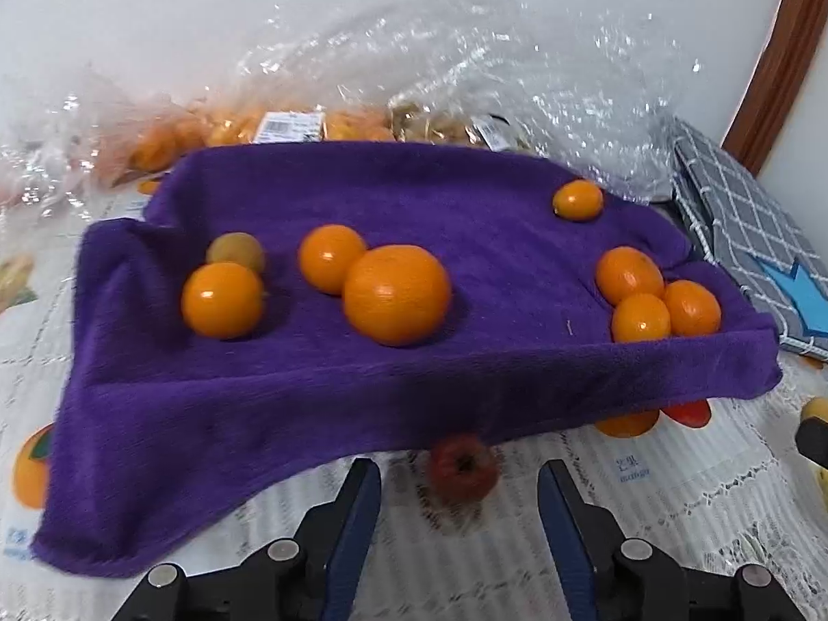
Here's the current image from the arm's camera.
**If the small orange seen at (330, 250) and the small dark red fruit seen at (463, 472) swapped places, which one would move rightward in the picture, the small orange seen at (330, 250) or the small dark red fruit seen at (463, 472)?**
The small orange

**If the arm picks up the small dark red fruit seen at (463, 472) and sets it down on the small orange seen at (330, 250), is its sideways motion in the image leftward?**
Yes

**Suppose a haze effect is added that grows stronger toward the top of the picture; which of the small dark red fruit seen at (463, 472) or the small orange seen at (330, 250) looks hazier?**
The small orange

